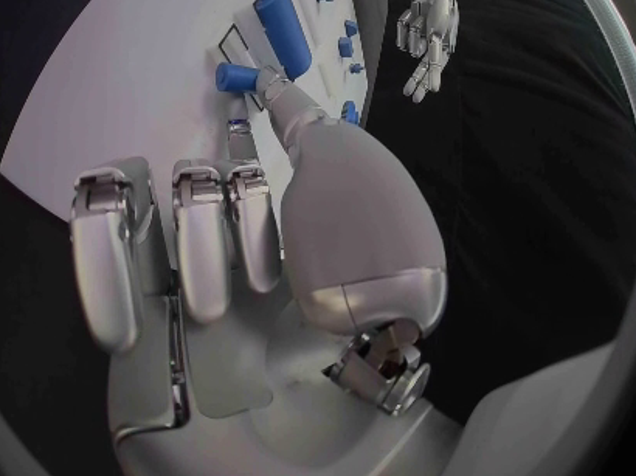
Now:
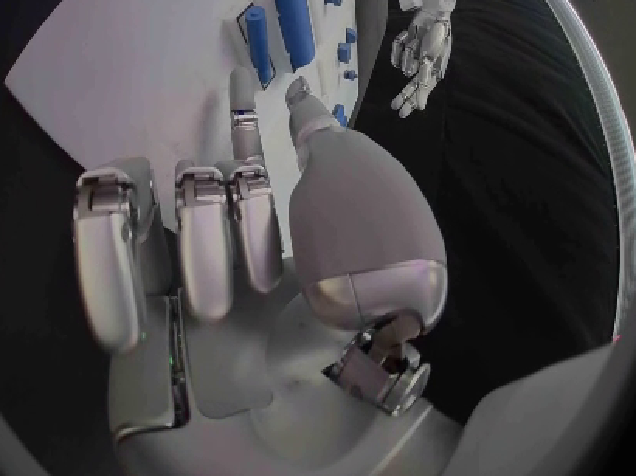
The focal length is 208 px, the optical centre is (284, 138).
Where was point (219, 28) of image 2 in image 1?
[203, 58]
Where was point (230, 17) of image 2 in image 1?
[212, 45]
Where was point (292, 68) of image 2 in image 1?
[290, 80]
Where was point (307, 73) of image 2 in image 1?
[308, 80]
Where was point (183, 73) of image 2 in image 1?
[171, 115]
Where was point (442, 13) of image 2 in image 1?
out of view
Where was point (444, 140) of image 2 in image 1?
[462, 113]
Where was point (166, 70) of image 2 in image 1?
[152, 117]
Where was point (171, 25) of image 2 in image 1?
[149, 70]
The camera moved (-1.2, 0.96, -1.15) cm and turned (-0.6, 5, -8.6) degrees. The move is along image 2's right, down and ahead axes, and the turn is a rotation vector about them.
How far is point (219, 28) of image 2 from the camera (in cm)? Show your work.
In image 1: (203, 58)
Lens distortion: too large to triangulate
Estimated depth ≈ 13.1 cm
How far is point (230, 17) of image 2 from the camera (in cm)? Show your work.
In image 1: (212, 45)
Lens distortion: too large to triangulate
Estimated depth ≈ 13.6 cm
